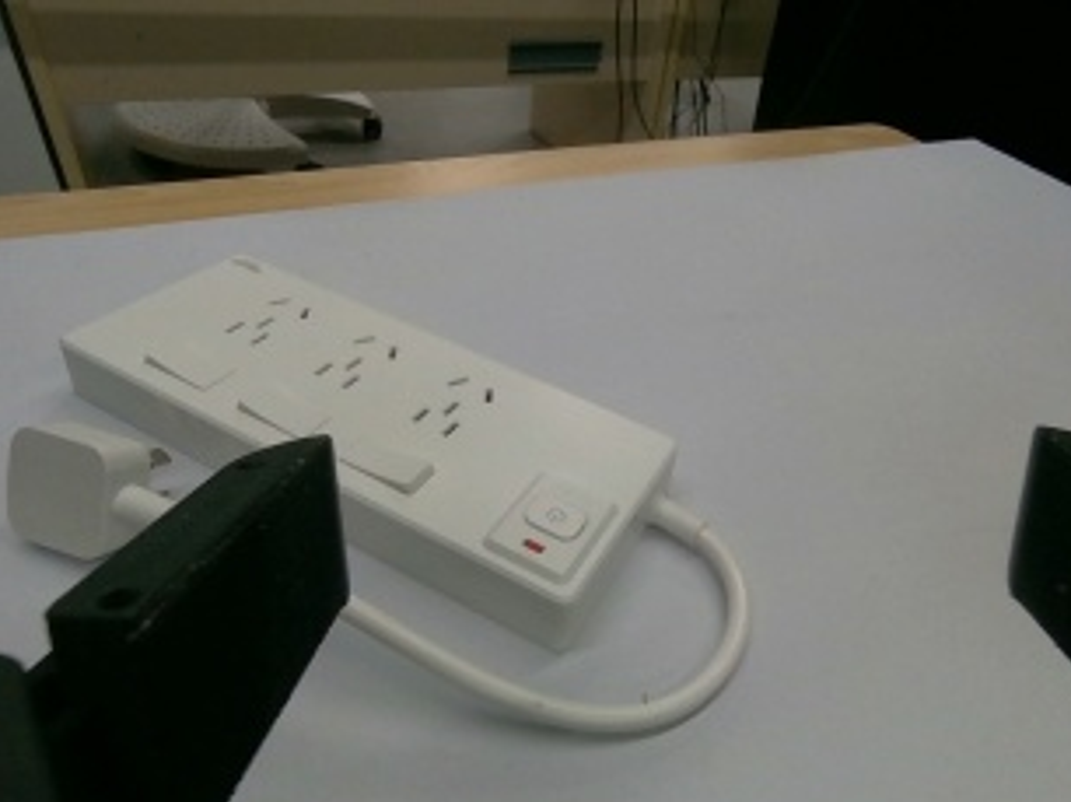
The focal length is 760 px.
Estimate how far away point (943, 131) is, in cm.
120.5
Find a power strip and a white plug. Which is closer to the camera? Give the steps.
Power strip: at (502, 481), depth ≈ 25.0 cm
White plug: at (85, 502), depth ≈ 21.9 cm
Comparison: 21.9 < 25.0
Closer to the camera: white plug
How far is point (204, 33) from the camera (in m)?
1.234
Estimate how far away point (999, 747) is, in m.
0.226
